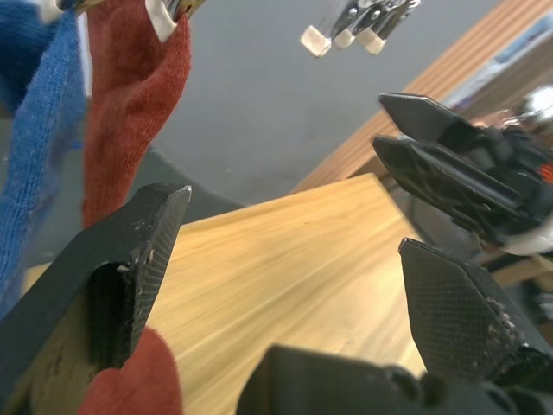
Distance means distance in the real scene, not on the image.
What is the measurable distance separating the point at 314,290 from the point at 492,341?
0.325m

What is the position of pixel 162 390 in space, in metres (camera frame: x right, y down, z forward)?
(-0.083, 0.136, 0.250)

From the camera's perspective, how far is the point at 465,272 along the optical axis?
0.259 ft

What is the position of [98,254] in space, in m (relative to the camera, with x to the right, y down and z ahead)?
(-0.033, 0.009, 0.063)

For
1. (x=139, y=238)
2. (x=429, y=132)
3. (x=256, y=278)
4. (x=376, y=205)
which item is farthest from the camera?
(x=376, y=205)

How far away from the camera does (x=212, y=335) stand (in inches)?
11.81

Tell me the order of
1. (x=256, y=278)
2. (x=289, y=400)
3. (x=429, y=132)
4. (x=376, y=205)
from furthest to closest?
1. (x=376, y=205)
2. (x=256, y=278)
3. (x=429, y=132)
4. (x=289, y=400)

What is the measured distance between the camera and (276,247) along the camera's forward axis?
15.87 inches

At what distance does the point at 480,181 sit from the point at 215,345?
9.59 inches

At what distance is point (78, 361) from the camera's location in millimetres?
62

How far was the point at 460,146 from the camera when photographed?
0.209 m

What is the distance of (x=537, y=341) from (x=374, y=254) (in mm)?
423

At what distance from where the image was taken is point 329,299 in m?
0.387

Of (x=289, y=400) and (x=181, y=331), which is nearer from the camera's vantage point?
(x=289, y=400)

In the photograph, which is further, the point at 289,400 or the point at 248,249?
the point at 248,249

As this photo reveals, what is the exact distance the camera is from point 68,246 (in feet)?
0.210

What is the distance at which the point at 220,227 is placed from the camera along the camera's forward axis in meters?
0.385

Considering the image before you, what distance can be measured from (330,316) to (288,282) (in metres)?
0.060

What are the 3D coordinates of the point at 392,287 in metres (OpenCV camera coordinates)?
(0.155, 0.106, 0.447)

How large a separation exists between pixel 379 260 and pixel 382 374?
0.442 meters

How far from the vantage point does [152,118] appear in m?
0.121

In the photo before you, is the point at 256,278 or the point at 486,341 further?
the point at 256,278

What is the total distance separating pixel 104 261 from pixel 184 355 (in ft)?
0.819
